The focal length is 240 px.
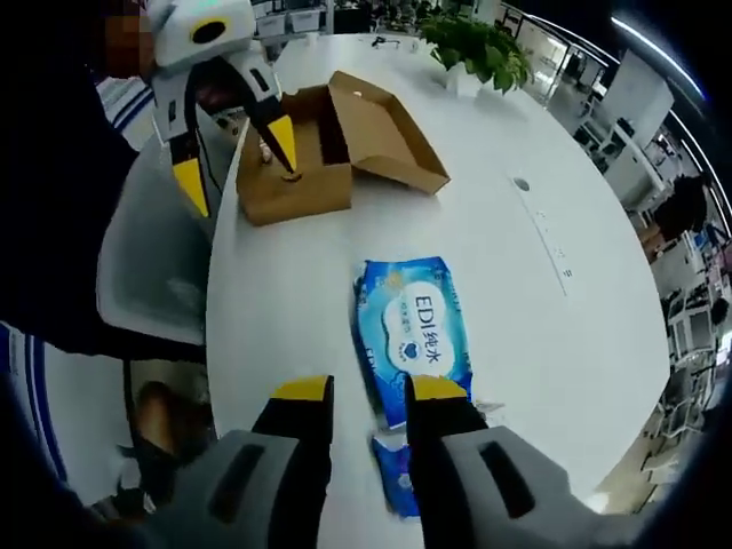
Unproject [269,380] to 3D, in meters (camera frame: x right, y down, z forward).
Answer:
(-0.117, 0.132, 0.251)

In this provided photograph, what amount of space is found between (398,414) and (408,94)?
0.751m

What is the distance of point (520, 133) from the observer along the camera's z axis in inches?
20.77

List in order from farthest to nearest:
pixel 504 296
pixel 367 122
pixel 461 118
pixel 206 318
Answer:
pixel 461 118 > pixel 367 122 > pixel 504 296 > pixel 206 318

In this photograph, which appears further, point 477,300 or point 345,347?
point 477,300

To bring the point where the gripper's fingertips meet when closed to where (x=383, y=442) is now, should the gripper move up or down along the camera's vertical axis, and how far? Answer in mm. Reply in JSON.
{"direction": "down", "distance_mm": 126}

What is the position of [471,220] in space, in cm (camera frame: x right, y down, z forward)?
(17.2, -8.2, 36.4)

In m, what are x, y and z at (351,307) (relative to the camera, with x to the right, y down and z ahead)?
(-0.019, 0.046, 0.295)

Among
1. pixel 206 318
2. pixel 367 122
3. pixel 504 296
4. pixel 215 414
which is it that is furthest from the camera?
pixel 367 122

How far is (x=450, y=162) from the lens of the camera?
42.2 cm

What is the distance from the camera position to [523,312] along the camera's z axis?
0.981ft

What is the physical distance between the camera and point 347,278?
0.311m

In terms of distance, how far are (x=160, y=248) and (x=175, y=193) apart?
0.113 metres

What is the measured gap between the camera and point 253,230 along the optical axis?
0.337 meters

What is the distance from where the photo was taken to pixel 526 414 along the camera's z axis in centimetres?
23.5

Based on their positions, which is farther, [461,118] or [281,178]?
[461,118]

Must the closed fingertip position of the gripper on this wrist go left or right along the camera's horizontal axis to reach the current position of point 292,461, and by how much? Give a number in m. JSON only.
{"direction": "left", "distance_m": 0.031}

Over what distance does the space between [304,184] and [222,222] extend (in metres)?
0.171

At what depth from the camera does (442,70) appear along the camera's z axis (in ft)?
2.357

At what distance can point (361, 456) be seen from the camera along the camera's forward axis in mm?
217

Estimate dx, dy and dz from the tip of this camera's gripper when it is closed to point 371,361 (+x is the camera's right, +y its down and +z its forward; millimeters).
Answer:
(-7, 40, 110)

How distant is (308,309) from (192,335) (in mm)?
169

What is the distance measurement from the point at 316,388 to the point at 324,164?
15.42 inches

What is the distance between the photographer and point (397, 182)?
1.275ft

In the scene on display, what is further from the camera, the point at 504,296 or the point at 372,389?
the point at 504,296

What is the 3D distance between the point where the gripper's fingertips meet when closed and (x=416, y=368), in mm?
124

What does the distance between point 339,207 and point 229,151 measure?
1.076 ft
